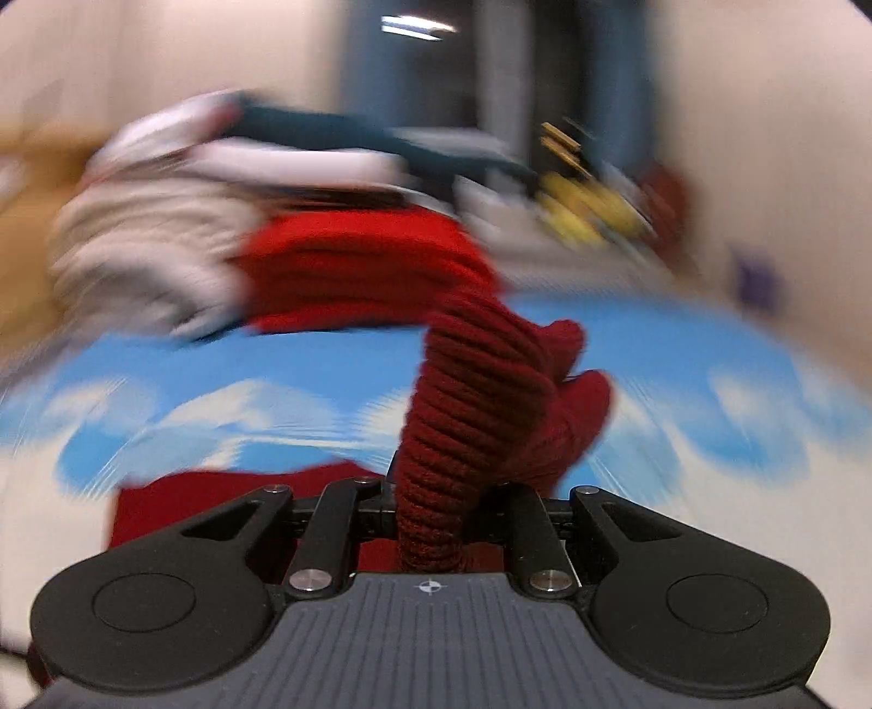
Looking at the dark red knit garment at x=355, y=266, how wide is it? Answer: about 26 centimeters
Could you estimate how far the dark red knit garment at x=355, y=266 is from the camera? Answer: about 80 centimeters
